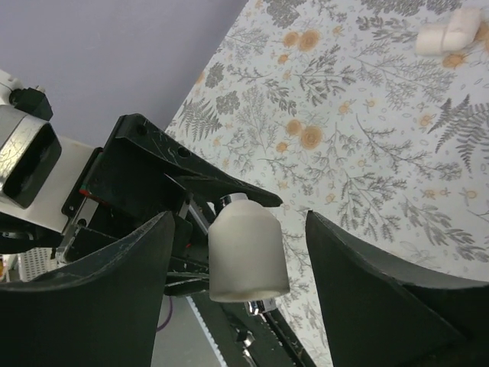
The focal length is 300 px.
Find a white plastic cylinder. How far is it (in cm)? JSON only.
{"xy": [247, 256], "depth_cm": 12.2}
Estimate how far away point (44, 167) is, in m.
0.163
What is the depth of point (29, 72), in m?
0.571
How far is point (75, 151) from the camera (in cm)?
18.7
